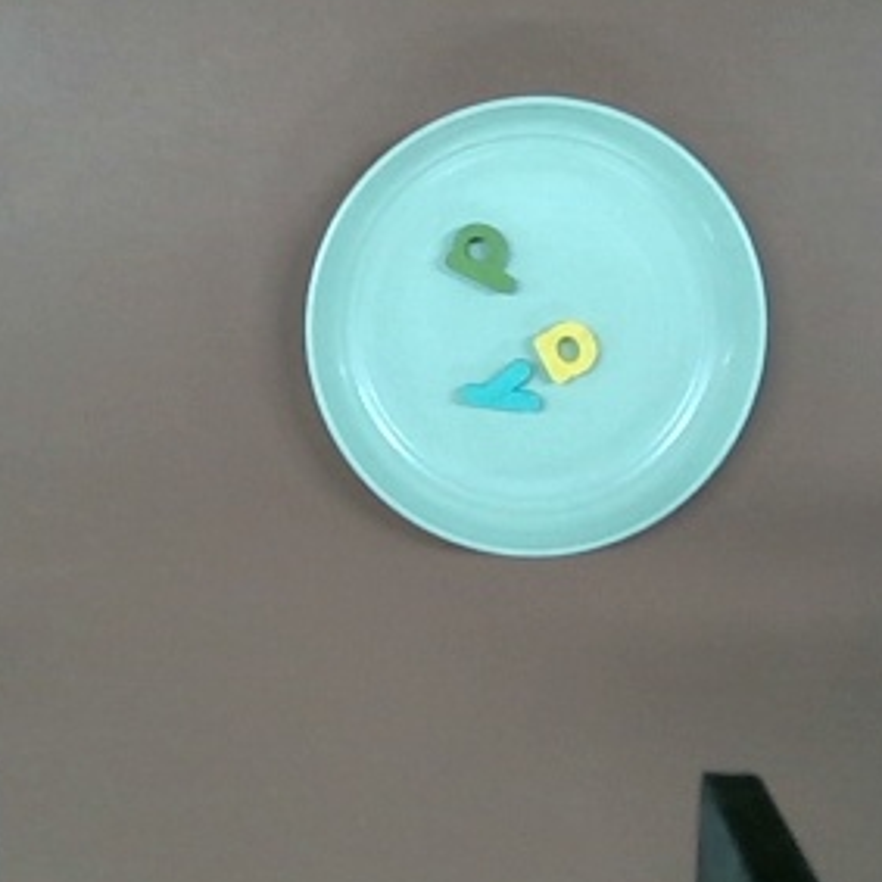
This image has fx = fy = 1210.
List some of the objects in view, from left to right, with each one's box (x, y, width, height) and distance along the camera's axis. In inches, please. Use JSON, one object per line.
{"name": "turquoise plate", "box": [305, 97, 462, 461], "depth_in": 21.3}
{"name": "yellow letter", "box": [533, 321, 65, 62], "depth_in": 21.2}

